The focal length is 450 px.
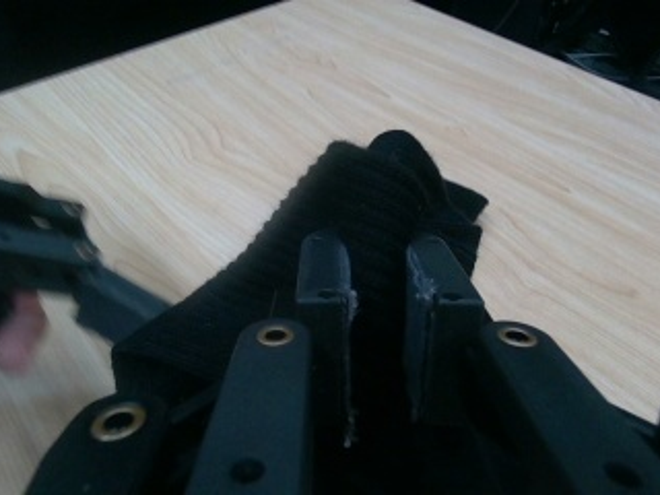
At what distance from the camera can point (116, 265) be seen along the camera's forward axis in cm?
27.6

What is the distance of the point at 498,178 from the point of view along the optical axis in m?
0.34

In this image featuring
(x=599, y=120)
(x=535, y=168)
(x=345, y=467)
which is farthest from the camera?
(x=599, y=120)

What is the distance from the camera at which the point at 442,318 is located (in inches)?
2.96

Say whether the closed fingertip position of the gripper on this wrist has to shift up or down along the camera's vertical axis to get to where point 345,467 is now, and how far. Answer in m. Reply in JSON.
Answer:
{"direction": "down", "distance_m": 0.035}

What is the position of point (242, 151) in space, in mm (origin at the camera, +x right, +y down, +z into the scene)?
(-69, -76, 354)

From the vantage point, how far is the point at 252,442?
5.1cm

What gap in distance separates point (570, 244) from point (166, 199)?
0.28 meters

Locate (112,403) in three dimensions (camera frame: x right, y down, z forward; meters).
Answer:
(-0.030, 0.022, 0.062)

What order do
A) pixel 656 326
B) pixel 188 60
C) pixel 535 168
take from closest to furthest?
pixel 656 326 → pixel 535 168 → pixel 188 60

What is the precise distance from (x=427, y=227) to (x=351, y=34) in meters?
0.46

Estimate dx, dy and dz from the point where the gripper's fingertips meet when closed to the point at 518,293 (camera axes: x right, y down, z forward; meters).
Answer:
(0.107, 0.022, 0.161)

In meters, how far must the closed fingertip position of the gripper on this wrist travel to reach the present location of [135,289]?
0.07

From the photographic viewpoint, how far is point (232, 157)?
34.9 cm

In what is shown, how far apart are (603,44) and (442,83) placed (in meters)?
1.61

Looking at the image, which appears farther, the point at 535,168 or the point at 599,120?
the point at 599,120

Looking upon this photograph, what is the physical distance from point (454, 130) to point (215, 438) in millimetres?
375

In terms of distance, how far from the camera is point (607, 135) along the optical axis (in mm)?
389

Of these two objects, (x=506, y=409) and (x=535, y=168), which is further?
(x=535, y=168)

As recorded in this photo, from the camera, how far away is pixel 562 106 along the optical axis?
0.42m

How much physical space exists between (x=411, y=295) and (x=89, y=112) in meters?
0.39

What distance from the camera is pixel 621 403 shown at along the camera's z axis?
0.23 m

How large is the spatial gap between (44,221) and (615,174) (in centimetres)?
38.5

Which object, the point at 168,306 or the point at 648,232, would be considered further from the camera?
the point at 648,232

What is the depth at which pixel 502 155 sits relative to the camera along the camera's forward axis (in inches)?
14.37

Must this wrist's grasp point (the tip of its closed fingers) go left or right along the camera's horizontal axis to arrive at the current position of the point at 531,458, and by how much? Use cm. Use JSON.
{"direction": "right", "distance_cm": 1.6}

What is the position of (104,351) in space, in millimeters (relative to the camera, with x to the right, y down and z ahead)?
(-120, 55, 235)
